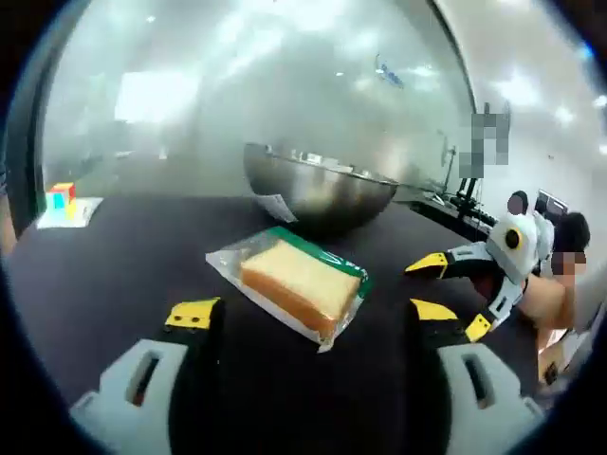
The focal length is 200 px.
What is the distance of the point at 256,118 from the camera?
38.9cm

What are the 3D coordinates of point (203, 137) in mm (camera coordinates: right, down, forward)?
(-215, -170, 342)

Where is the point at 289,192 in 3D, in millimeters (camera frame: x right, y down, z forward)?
(-25, -36, 248)

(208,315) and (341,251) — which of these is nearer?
(208,315)

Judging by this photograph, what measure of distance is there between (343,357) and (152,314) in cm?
16.4

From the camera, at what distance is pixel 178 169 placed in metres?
0.339

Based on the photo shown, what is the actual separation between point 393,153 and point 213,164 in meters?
0.678

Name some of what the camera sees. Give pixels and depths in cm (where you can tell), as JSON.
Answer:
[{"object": "black table", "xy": [114, 275]}, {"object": "steel bowl", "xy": [318, 190], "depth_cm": 23.4}, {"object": "coloured cube", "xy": [61, 196]}]

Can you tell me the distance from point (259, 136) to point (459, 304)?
510mm

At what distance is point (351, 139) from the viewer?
1.926ft

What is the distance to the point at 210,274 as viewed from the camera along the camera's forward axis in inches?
7.41

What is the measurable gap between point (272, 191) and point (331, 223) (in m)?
0.089

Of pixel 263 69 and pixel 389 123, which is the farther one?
pixel 389 123

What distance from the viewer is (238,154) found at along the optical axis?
1.328 feet

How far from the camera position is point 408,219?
2.111 feet

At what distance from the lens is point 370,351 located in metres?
0.146

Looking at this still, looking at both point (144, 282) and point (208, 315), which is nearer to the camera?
point (208, 315)

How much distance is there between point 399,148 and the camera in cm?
75.7
